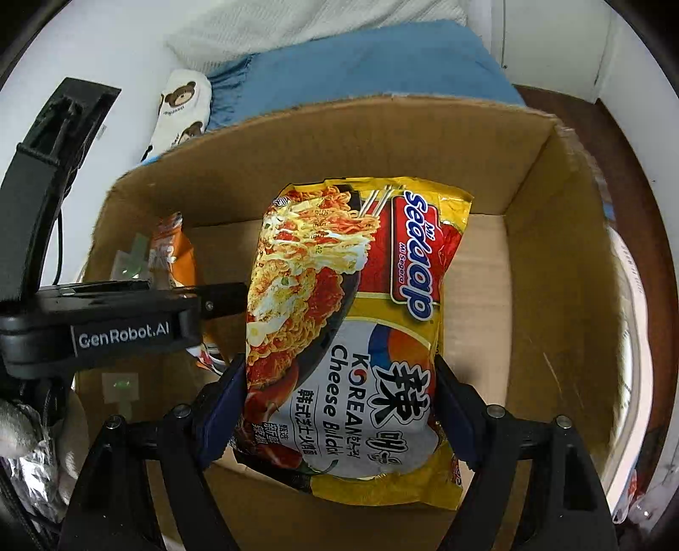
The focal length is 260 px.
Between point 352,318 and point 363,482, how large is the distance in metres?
0.07

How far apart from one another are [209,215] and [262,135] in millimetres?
132

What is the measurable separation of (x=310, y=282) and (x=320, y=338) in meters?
0.02

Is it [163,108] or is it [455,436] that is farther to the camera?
[163,108]

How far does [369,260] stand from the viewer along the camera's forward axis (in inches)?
3.76

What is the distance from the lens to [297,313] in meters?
0.10

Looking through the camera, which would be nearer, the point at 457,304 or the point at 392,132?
the point at 392,132

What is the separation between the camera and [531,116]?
0.309 feet

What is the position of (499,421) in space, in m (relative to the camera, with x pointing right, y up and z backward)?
(0.050, -0.042, -0.064)

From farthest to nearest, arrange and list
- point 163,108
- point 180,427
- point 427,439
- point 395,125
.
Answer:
point 163,108, point 395,125, point 427,439, point 180,427

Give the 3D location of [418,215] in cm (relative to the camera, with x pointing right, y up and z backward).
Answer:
(3.1, 3.0, -10.0)

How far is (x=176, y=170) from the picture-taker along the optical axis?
17.0cm

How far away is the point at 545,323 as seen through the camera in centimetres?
12.1

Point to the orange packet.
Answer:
(174,254)

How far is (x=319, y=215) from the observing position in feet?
0.34

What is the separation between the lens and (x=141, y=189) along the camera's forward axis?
0.617 feet

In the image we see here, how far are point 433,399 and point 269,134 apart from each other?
0.17 metres

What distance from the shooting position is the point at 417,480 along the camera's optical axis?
8.7 centimetres
